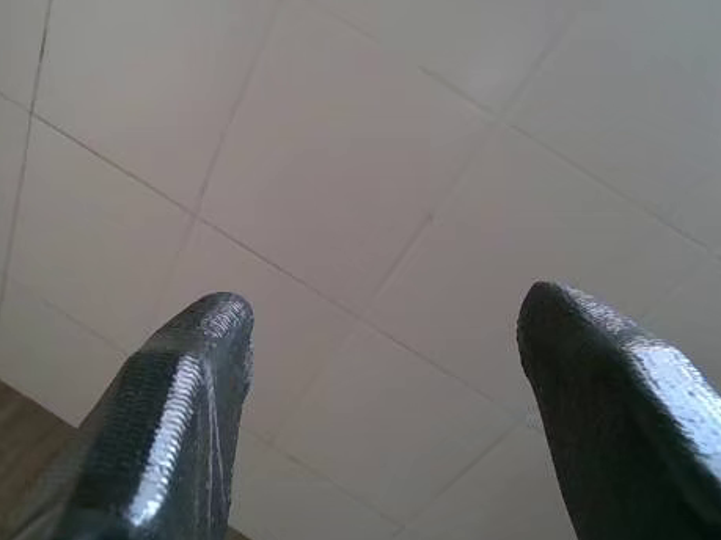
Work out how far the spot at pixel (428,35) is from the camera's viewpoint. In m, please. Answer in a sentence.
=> The spot at pixel (428,35) lies at roughly 0.464m from the camera.
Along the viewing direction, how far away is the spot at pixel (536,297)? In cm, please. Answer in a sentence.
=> The camera sees the spot at pixel (536,297) at a depth of 10.0cm.
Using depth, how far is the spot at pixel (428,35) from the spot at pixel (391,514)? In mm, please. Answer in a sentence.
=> Between the spot at pixel (428,35) and the spot at pixel (391,514), the distance is 578mm.
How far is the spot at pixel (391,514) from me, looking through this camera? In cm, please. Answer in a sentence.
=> The estimated depth of the spot at pixel (391,514) from the camera is 79.4cm.
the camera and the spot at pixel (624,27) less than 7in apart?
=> No
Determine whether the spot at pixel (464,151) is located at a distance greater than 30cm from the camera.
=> Yes
